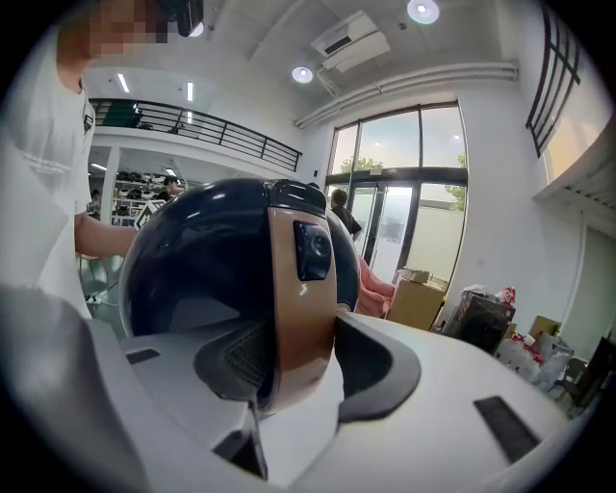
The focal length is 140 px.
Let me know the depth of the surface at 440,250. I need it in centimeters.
Approximately 207.7 cm.
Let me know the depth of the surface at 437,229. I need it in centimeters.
Approximately 213.7 cm.
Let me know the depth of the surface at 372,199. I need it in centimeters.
Approximately 311.7 cm.
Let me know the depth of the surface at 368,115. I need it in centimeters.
Approximately 307.1 cm.
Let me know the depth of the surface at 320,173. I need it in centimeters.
Approximately 404.7 cm.
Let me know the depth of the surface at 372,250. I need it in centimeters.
Approximately 308.6 cm.
